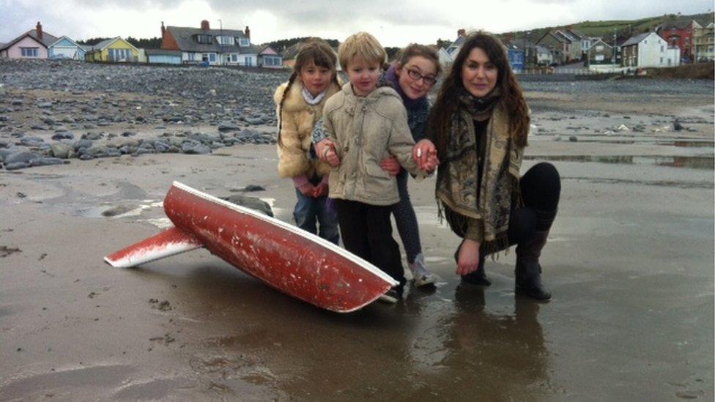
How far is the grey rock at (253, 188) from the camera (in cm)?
658.6
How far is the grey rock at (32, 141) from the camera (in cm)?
1003.9
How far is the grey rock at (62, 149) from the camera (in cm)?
846.9
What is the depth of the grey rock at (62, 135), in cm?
1096.1
